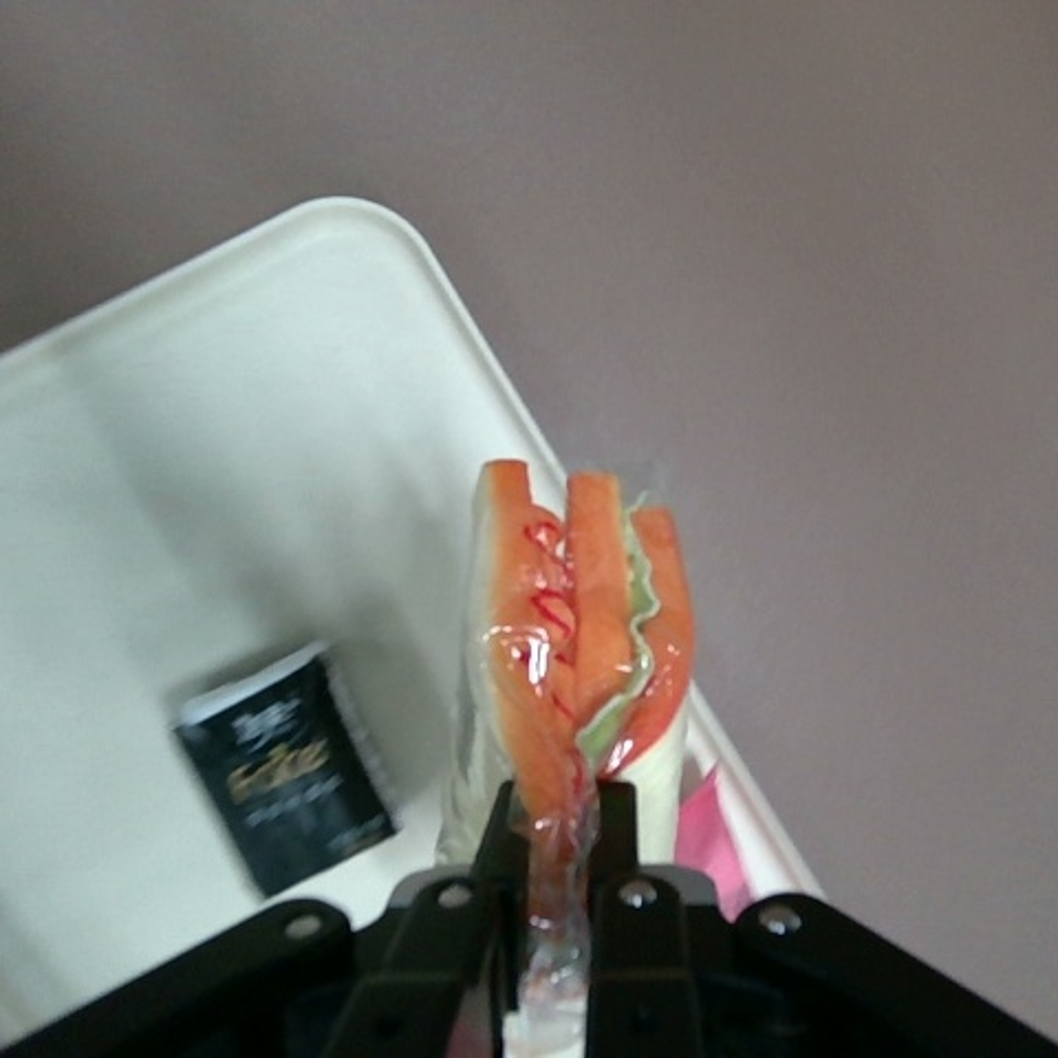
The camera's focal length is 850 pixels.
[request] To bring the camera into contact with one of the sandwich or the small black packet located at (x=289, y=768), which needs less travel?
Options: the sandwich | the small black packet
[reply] the sandwich
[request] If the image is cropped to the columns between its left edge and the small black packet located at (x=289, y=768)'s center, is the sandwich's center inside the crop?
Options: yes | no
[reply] no
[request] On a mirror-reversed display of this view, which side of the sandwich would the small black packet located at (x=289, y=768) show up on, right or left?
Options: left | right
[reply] right
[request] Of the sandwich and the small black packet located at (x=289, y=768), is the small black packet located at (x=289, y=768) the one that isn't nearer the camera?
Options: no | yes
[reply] yes
